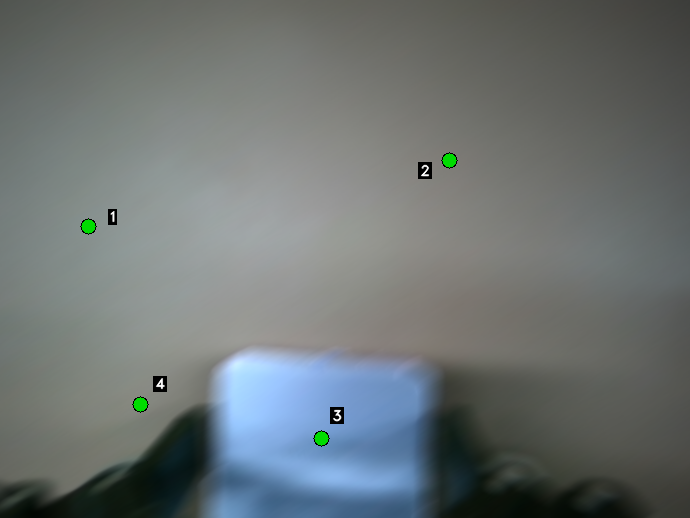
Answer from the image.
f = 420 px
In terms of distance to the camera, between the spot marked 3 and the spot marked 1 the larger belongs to the spot marked 1.
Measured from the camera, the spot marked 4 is 15 cm away.
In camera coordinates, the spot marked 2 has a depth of 17 cm.
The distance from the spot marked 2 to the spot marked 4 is 15 cm.
